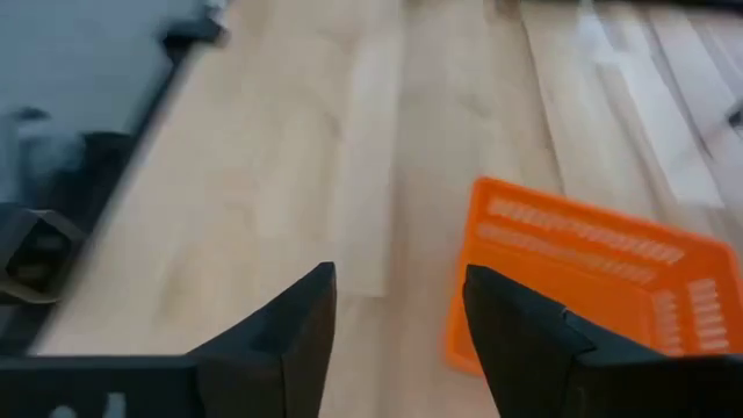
Measured along the approach axis, the fingertips are short of the orange basket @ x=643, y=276 by 12.3 centimetres.
With respect to the gripper tips, the lateral displacement of the orange basket is 17.1 centimetres to the right.
As shown by the wrist cam, the gripper reaches the orange basket in aim by moving down.
